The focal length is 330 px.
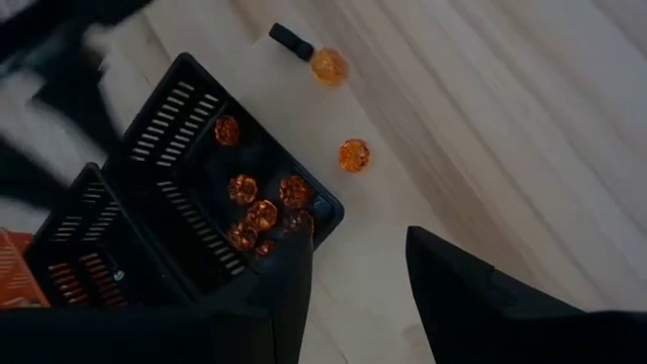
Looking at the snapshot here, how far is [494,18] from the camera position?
0.683ft

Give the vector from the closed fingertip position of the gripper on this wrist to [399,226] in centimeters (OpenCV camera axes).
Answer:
(4.0, 1.0, 11.6)

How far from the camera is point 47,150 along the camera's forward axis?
33.1 centimetres

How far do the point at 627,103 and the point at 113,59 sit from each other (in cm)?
40.1

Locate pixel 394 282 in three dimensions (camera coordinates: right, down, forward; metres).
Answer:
(0.047, 0.067, 0.226)

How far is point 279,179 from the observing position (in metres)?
0.251

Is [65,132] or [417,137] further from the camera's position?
[65,132]

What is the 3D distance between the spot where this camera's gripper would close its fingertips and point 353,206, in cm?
12.6

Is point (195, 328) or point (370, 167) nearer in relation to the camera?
point (195, 328)

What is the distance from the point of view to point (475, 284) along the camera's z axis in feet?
0.216

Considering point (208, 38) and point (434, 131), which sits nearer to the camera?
point (434, 131)

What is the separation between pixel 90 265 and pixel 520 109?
0.363 m

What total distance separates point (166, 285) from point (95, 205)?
3.45 inches

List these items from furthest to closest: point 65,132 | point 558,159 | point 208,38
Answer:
point 65,132 > point 208,38 > point 558,159

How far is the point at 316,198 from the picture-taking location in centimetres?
23.7

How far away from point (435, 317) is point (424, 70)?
0.595ft

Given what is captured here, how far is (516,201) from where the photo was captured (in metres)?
0.203

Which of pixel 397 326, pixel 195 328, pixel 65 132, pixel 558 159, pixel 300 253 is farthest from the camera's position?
pixel 65 132

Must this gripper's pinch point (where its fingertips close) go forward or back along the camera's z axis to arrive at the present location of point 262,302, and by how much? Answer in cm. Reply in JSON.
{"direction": "back", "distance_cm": 5.0}

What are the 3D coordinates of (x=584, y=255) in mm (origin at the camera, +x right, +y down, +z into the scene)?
(153, 41, 192)

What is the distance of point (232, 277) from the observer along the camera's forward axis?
0.788 ft

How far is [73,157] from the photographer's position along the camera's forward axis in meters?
0.320

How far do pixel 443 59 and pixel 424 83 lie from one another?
2.0 centimetres

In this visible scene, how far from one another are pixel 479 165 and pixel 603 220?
74mm

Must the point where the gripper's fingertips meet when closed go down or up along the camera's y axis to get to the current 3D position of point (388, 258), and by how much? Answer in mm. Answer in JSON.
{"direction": "down", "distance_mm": 32}

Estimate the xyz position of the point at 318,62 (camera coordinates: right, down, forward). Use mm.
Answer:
(-5, -90, 238)

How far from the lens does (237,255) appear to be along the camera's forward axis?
258 millimetres
